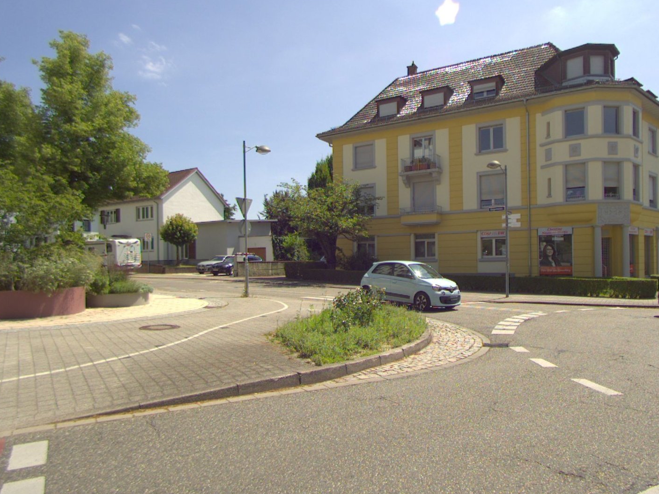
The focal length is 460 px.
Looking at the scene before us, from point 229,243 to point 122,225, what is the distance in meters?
13.8

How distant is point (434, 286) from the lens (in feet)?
47.4

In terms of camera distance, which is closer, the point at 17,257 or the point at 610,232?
the point at 17,257

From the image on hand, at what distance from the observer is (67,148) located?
922 inches

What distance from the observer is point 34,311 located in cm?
1062

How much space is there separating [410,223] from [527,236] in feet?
25.4

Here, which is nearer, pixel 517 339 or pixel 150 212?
pixel 517 339

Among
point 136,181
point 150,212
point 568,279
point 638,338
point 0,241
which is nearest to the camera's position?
point 638,338

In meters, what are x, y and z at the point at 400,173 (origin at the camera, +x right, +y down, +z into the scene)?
(4.88, -4.80, 31.35)

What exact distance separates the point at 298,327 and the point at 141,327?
3319 mm

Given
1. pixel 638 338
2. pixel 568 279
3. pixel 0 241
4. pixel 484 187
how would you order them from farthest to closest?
pixel 484 187, pixel 568 279, pixel 0 241, pixel 638 338

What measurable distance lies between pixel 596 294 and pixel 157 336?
1811cm

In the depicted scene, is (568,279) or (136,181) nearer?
(568,279)

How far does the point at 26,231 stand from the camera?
1139 centimetres

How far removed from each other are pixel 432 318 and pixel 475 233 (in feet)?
61.1

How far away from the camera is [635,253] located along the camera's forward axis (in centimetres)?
2781

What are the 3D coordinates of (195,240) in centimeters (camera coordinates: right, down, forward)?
(-1265, -60, 4437)

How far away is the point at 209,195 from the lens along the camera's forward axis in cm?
5116

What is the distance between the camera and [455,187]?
2994 cm

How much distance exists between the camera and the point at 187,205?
48.5 meters

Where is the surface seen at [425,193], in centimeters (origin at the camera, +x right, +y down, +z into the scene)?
(658, -355, 3137)

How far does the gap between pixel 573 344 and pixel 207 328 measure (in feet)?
22.7

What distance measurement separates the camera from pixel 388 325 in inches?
347
